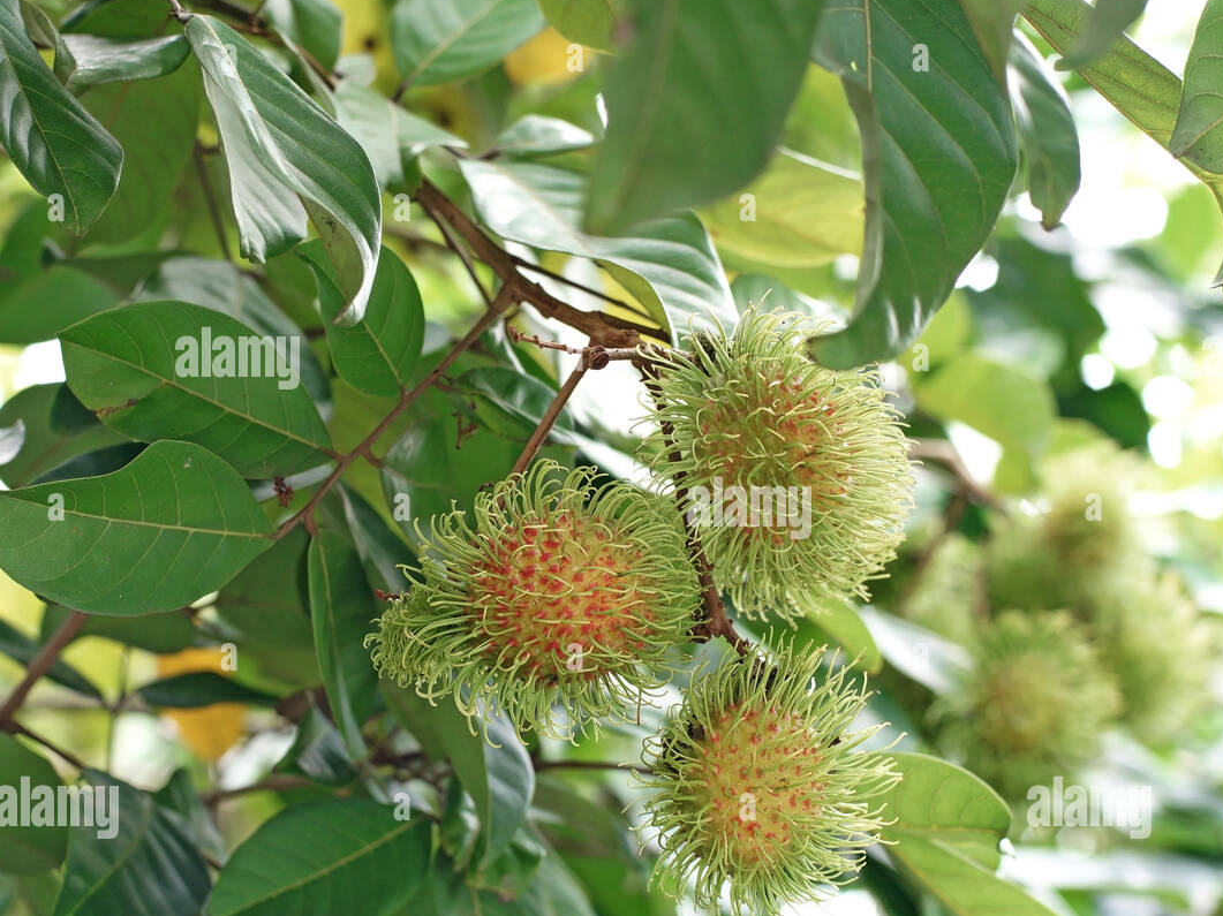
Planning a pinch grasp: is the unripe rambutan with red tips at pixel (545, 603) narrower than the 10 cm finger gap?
yep
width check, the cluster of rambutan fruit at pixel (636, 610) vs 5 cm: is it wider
yep
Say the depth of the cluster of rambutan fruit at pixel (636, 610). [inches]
About 15.0 in.
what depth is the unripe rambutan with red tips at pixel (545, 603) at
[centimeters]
The depth is 37.3 cm.
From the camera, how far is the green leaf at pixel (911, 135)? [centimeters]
Roughly 32.8 cm.
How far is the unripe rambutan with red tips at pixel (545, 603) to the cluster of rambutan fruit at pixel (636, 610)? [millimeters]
Around 19 mm, point to point.
